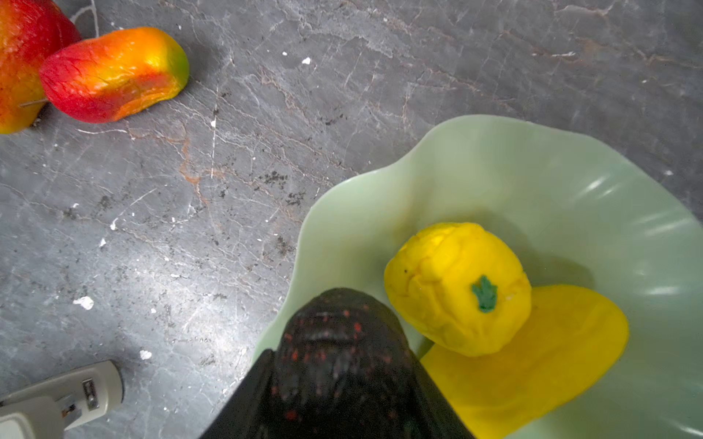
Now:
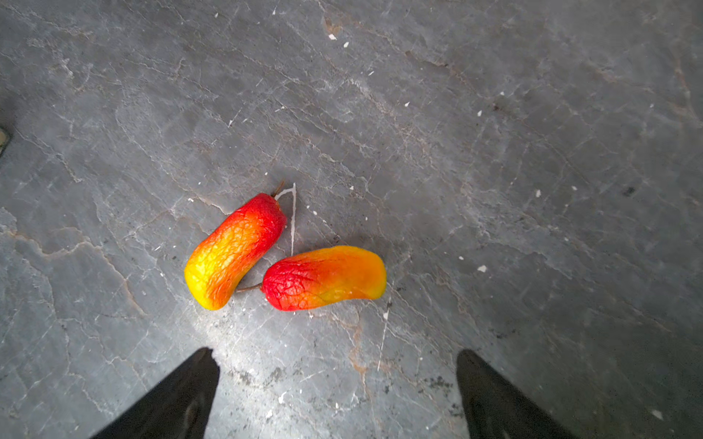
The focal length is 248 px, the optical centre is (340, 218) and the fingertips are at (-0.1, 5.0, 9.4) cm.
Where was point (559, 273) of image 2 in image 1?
[381, 54]
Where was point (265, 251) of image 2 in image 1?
[44, 52]
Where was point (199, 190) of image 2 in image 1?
out of view
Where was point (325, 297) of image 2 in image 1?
[105, 76]
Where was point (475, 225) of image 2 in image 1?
[295, 18]
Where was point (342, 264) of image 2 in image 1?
[120, 38]
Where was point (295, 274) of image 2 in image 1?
[64, 57]
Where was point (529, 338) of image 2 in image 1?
[356, 120]
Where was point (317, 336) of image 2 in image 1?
[143, 156]
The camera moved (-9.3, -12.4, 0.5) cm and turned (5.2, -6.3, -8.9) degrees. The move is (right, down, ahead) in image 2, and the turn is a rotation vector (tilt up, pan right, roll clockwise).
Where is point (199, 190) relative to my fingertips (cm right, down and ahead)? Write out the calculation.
Same point in image 1: out of view, so can't triangulate
Estimated depth ≈ 20.2 cm
Right of the camera ≈ -11.5 cm
Down from the camera ≈ -2.1 cm
Offset = (right, down, depth) − fingertips = (-11.5, -2.1, 20.2) − (-0.1, 5.0, 9.4) = (-11.4, -7.1, 10.8) cm
Between the fingers? no
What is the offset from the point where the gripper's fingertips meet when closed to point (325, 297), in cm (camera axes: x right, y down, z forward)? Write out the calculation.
Same point in image 1: (105, 76)
Lens distortion: small
Corrected for the turn = (105, 76) rotated by (-5.2, 6.3, 8.9) degrees = (181, 87)
Shift in y = 87 − 297 = -210 px
Pixels from centre = 87 − 218 = -131 px
Depth = (focal length × move down − pixels from centre × move ahead) / shift = (248 × (-12.4) − (-131) × 0.5) / (-210) = (-3075.2 − (-65.5)) / (-210) = -3009.7 / (-210) = 14.3 cm
Right of the camera ≈ -0.9 cm
Down from the camera ≈ 4.3 cm
Offset = (right, down, depth) − fingertips = (-0.9, 4.3, 14.3) − (-0.1, 5.0, 9.4) = (-0.8, -0.7, 4.9) cm
Between the fingers? no
